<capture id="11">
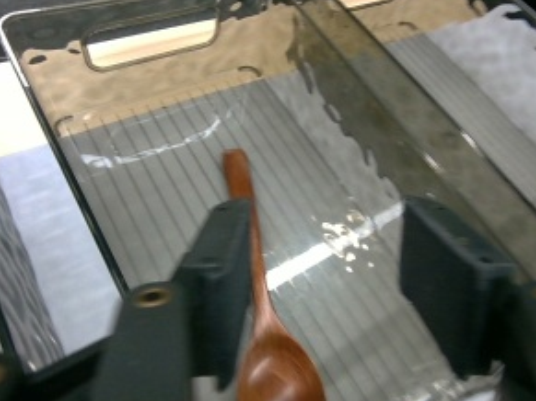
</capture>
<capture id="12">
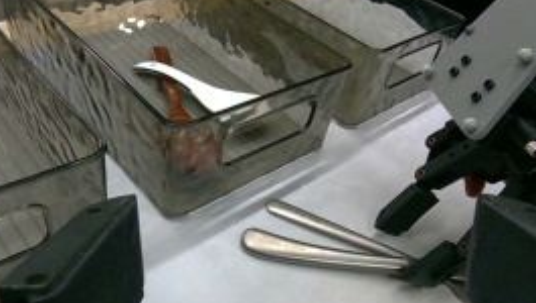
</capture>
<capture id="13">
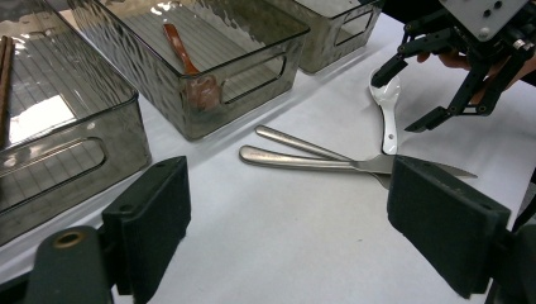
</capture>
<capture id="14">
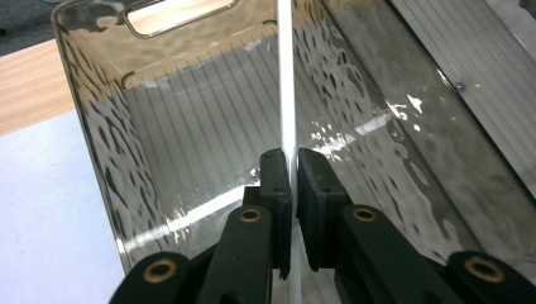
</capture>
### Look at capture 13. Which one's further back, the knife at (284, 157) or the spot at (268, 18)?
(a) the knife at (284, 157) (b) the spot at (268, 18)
(b) the spot at (268, 18)

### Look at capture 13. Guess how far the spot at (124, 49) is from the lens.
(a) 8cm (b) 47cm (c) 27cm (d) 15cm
(c) 27cm

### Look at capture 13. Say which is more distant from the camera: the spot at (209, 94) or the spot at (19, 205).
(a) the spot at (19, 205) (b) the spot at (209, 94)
(b) the spot at (209, 94)

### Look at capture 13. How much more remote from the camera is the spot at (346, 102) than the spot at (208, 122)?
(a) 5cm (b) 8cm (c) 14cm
(b) 8cm

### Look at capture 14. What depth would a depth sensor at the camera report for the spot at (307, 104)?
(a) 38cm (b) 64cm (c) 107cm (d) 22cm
(d) 22cm

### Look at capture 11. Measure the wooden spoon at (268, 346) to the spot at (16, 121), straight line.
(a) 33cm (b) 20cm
(b) 20cm

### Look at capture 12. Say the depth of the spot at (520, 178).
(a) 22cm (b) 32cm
(a) 22cm

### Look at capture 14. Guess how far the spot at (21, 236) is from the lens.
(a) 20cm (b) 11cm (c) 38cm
(a) 20cm

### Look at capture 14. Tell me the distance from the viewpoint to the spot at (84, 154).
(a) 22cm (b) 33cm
(a) 22cm

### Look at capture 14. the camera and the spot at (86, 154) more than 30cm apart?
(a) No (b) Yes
(a) No

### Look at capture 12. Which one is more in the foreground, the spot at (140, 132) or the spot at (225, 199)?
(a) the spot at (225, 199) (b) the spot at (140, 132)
(b) the spot at (140, 132)

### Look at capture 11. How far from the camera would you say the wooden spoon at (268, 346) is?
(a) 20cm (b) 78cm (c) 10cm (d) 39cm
(a) 20cm

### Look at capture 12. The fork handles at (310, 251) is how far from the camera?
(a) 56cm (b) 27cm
(b) 27cm

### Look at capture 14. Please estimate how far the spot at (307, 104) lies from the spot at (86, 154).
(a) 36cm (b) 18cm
(b) 18cm

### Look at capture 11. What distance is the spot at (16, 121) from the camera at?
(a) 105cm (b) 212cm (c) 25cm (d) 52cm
(c) 25cm

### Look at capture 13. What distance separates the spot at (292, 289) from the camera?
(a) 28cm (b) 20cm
(b) 20cm

